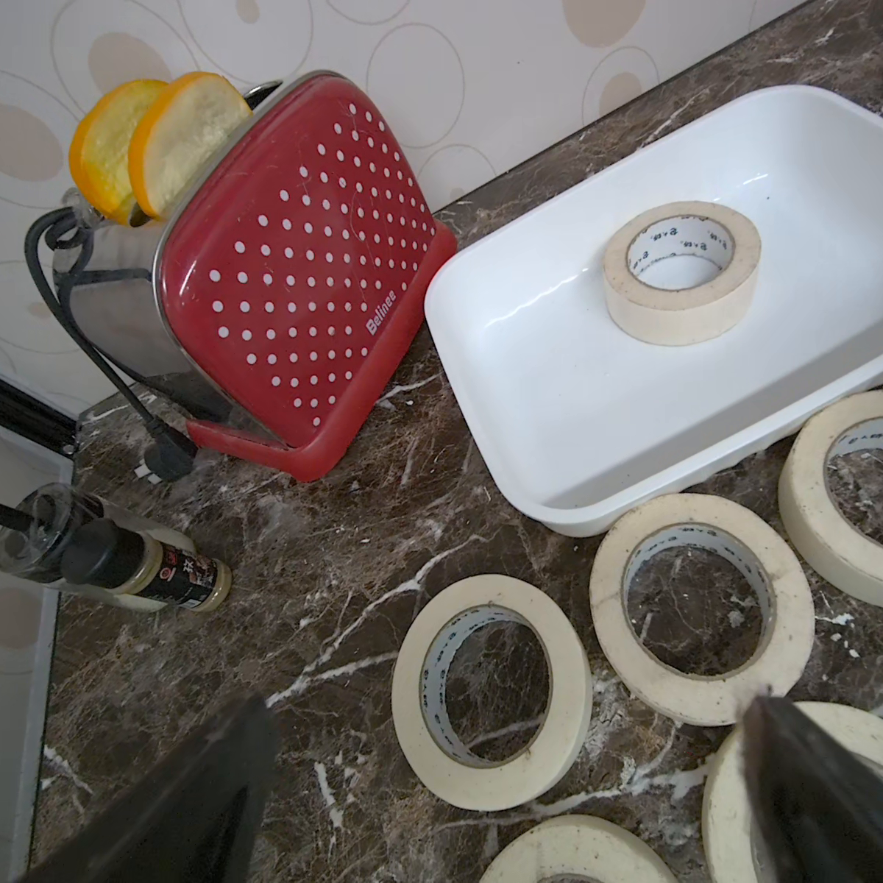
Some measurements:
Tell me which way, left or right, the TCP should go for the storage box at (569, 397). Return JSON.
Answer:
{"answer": "right"}
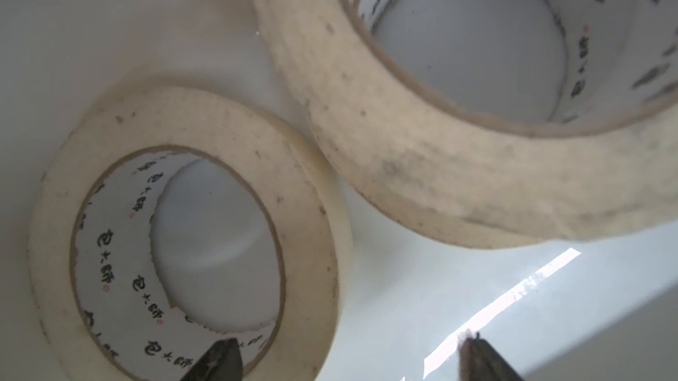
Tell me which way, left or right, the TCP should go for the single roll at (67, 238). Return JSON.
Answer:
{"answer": "left"}
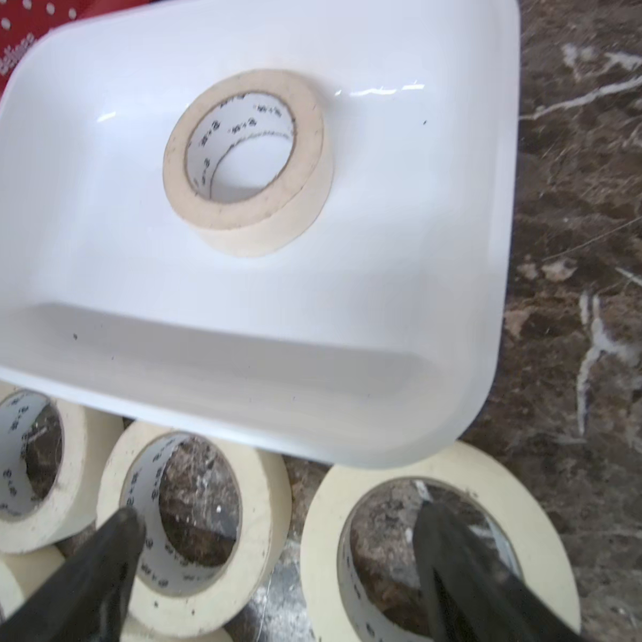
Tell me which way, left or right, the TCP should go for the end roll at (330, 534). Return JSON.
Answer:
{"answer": "right"}
